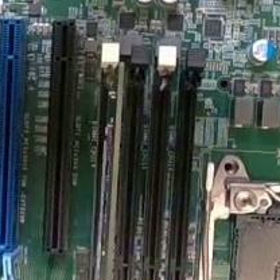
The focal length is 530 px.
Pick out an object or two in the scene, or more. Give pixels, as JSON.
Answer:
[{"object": "ram", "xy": [109, 170]}]

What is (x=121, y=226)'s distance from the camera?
8.29 inches

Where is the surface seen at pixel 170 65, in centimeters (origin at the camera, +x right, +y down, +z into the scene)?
(1.0, -2.7, 19.7)

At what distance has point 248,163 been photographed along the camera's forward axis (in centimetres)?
21.7

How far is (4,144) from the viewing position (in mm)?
201

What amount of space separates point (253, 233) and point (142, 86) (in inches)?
2.86

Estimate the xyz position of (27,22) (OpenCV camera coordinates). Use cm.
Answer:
(-4.5, -4.7, 21.2)

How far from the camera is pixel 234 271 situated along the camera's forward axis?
0.705ft

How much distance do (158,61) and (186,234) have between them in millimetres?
69

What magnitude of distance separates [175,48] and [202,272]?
8.7 centimetres

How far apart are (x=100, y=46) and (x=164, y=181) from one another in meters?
0.06

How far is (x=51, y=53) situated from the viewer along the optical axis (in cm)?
20.2

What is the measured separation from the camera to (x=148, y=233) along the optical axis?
21.1cm

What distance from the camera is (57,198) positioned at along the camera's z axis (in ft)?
0.67

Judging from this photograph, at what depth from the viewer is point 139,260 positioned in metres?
0.21
